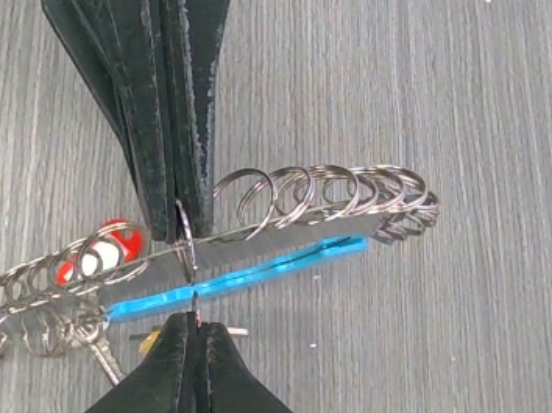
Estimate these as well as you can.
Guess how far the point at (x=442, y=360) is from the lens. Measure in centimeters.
approximately 32 cm
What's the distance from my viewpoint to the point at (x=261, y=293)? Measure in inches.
approximately 12 in
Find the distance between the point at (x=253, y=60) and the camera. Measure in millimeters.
approximately 335 mm
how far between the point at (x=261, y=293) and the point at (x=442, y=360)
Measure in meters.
approximately 0.10 m
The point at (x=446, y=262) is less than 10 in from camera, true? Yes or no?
no
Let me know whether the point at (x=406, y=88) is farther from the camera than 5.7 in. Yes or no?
yes
